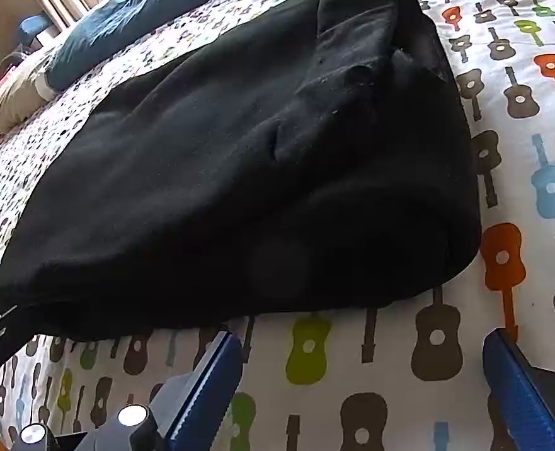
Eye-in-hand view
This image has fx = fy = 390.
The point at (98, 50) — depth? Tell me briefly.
Looks like 0.803 meters.
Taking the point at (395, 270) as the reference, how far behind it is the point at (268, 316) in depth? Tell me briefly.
Around 0.030 meters, I think.
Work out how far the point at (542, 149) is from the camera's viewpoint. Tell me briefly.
0.133 meters, roughly.
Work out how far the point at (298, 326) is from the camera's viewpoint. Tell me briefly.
That's 0.142 meters.
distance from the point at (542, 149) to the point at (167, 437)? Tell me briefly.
I'd say 0.169 meters.
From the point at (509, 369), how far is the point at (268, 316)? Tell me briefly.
It's about 0.094 meters.
